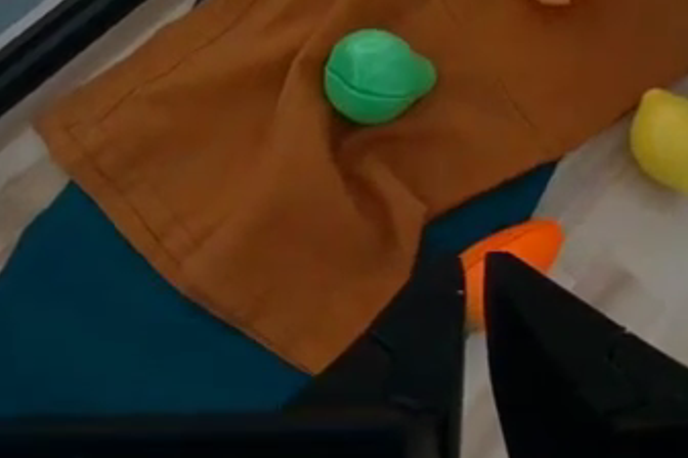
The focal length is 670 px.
- width across the green fruit: 52 mm
- line length the orange cloth seen at x=226, y=189 to the green fruit seen at x=377, y=76: 102 mm
